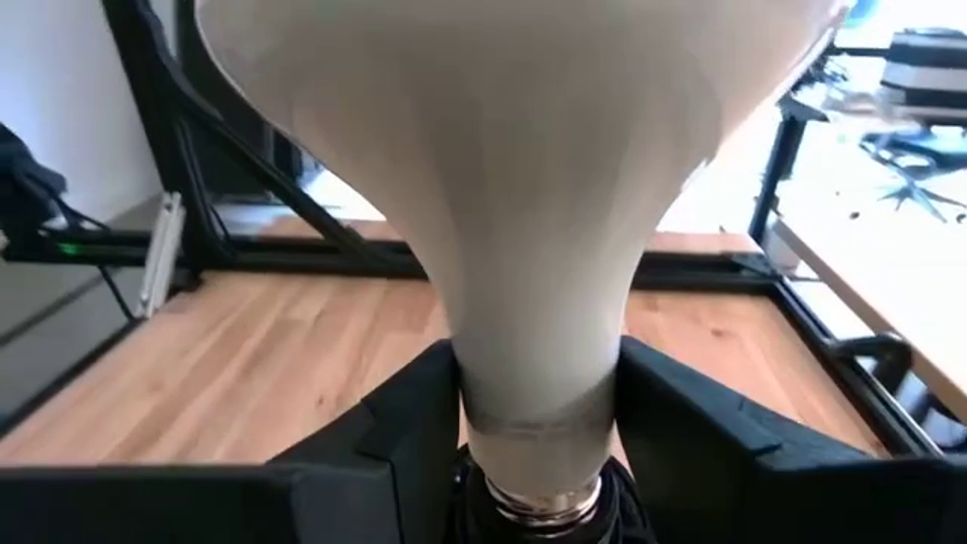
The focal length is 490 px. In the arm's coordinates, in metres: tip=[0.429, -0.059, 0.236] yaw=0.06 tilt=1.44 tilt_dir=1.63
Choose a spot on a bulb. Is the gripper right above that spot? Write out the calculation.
Bulb: pixel (514, 151)
Going straight down, the gripper lands: below the picture
Error right in the picture ≈ -0.009 m
Error up in the picture ≈ -0.027 m (measured parallel to the ground, though from here the point appears above the landing spot)
Picture right, in the arm's axes = (cos(yaw), sin(yaw)) = (cos(0.06), sin(0.06)) = (0.998, 0.060)
Picture up, in the arm's axes = (-sin(yaw), cos(yaw)) = (-0.060, 0.998)
Move = error right * picture right + error up * picture up = -0.009 * (0.998, 0.060) + (-0.027) * (-0.060, 0.998) = (-0.007, -0.027) m
Goal = tip + move = (0.429, -0.059) + (-0.007, -0.027) = (0.422, -0.086) m
Distance to move = sqrt((-0.007)^2 + (-0.027)^2) = 0.028 m
Lined up (within 0.02 m)? 0.028 >= 0.02, so no
